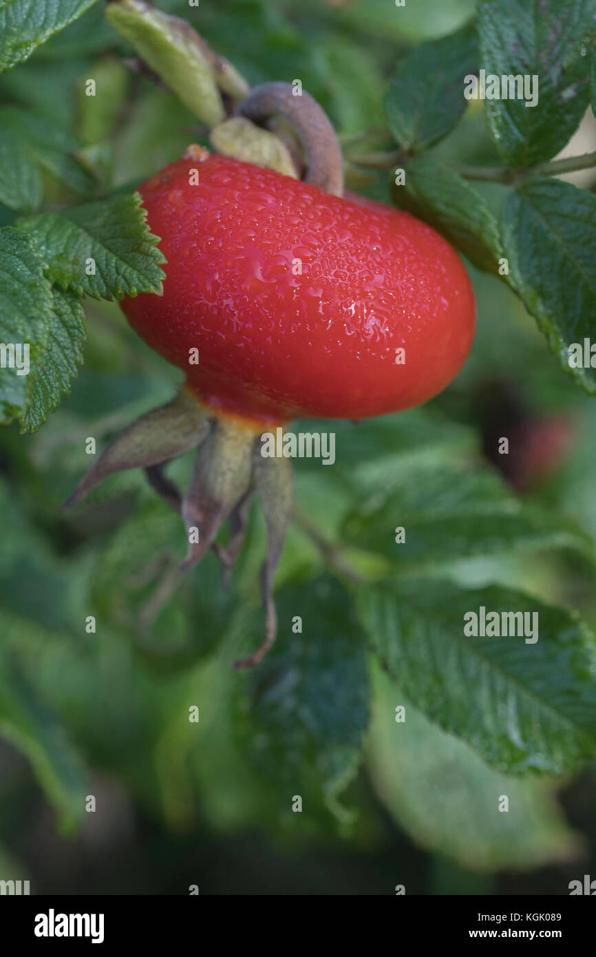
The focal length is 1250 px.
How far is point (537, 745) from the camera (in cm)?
10.2
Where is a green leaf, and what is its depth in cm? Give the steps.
Location: (308, 696)
Edge pixels: (289, 807), (319, 579)
Size in the image = √((319 − 289)² + (807 − 579)²) = 230 px
Real size ≈ 2.1 cm
Distance = focal length × real size / size in the image = 1250 × 2.1 / 230 = 11.4 cm
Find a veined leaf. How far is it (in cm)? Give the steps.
Location: (451, 515)
Edge pixels: (356, 509), (588, 536)
Size in the image = √((588 − 356)² + (536 − 509)²) = 234 px
Real size ≈ 2.3 cm
Distance = focal length × real size / size in the image = 1250 × 2.3 / 234 = 12.3 cm
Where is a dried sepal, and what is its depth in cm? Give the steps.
Location: (277, 528)
Edge pixels: (252, 666), (277, 459)
Size in the image = √((277 − 252)² + (666 − 459)²) = 209 px
Real size ≈ 1.6 cm
Distance = focal length × real size / size in the image = 1250 × 1.6 / 209 = 9.6 cm
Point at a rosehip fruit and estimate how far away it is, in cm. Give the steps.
Location: (280, 328)
Edge pixels: (184, 567), (333, 132)
Size in the image = √((333 − 184)² + (567 − 132)²) = 460 px
Real size ≈ 3.2 cm
Distance = focal length × real size / size in the image = 1250 × 3.2 / 460 = 8.7 cm
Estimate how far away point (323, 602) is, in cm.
11.8
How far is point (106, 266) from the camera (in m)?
0.083
